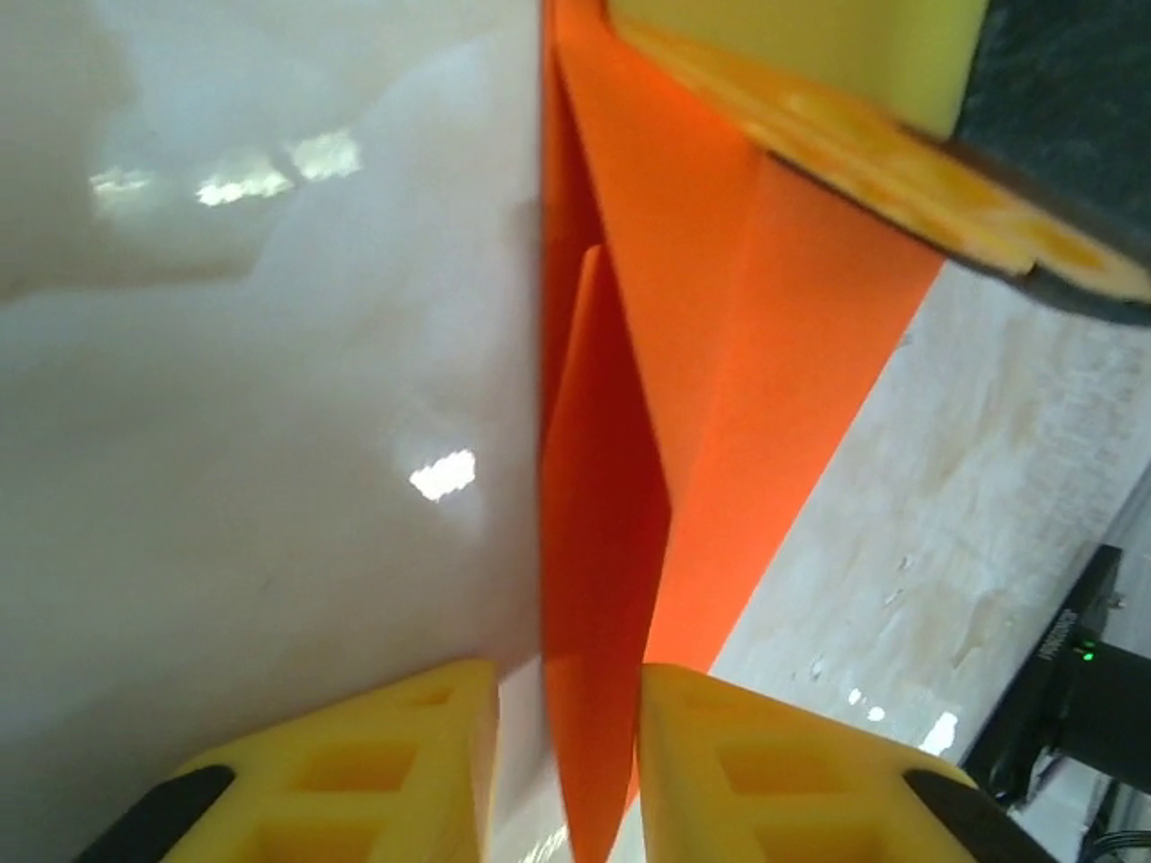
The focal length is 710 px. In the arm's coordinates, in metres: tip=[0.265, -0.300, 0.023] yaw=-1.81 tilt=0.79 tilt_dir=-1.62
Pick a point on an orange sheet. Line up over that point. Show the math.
Orange sheet: pixel (729, 306)
Where the gripper would land: (532, 670)
Error right in the image ≈ 0.040 m
Error up in the image ≈ 0.047 m
Image right, in the arm's axes = (cos(yaw), sin(yaw)) = (cos(-1.81), sin(-1.81)) = (-0.237, -0.972)
Image up, in the arm's axes = (-sin(yaw), cos(yaw)) = (0.972, -0.237)
Move = error right × image right + error up × image up = 0.040 × (-0.237, -0.972) + 0.047 × (0.972, -0.237) = (0.036, -0.050) m
Goal = tip + move = (0.265, -0.300) + (0.036, -0.050) = (0.301, -0.350) m
Distance to move = √(0.036² + (-0.050)²) = 0.062 m
Already lined up (within 0.02 m)? 0.062 ≥ 0.02, so no
